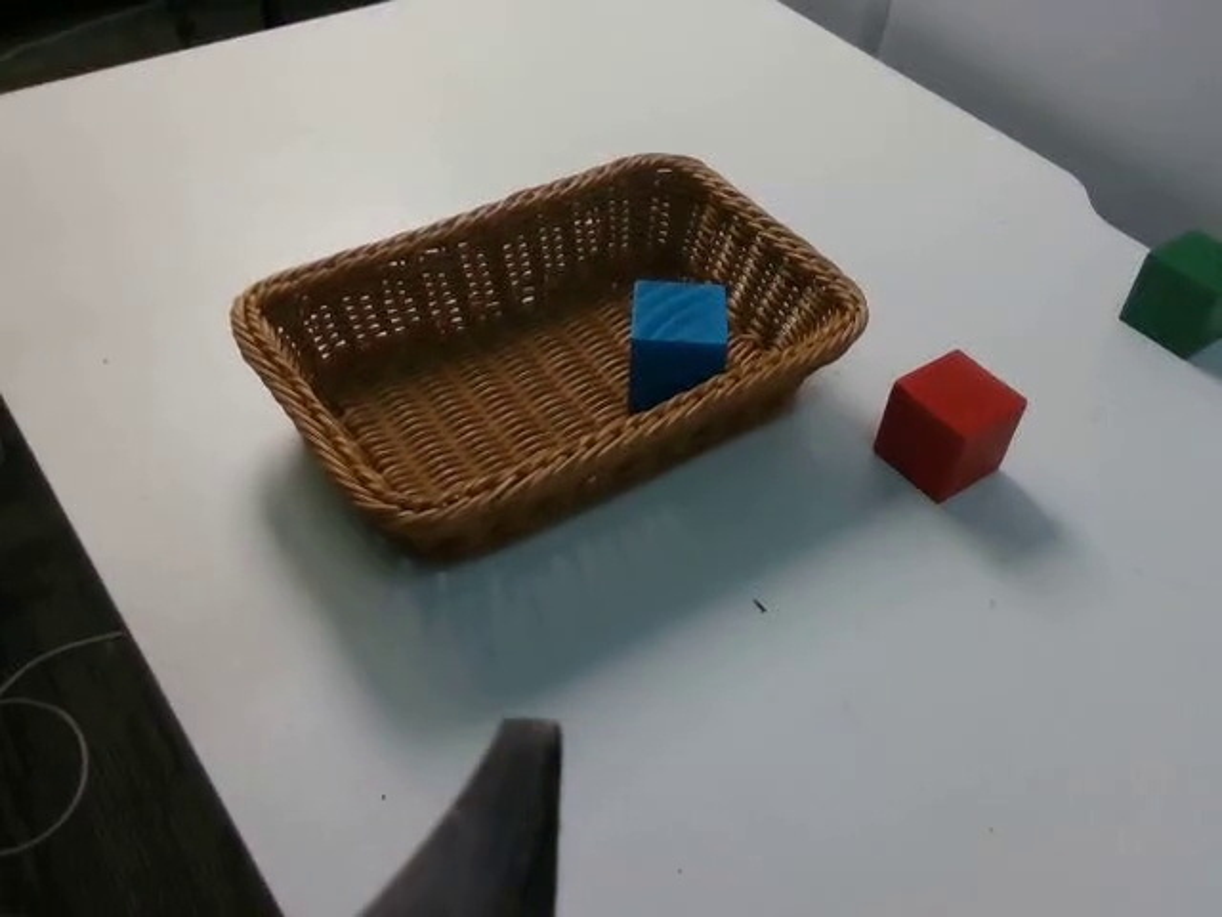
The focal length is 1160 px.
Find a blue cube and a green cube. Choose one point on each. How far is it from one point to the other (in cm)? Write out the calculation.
Blue cube: at (680, 319), depth ≈ 60.2 cm
Green cube: at (1173, 306), depth ≈ 70.0 cm
Difference across the image ≈ 30.0 cm
Depth difference = 70.0 − 60.2 = 9.8 cm
Total distance = √(difference across the image² + depth difference²) = √(30.0² + 9.8²) = 31.6 cm
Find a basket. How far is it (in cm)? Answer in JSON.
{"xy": [443, 358], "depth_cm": 65.8}
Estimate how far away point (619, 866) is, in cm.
46.3
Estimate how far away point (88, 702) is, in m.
1.425
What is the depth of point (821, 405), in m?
0.661
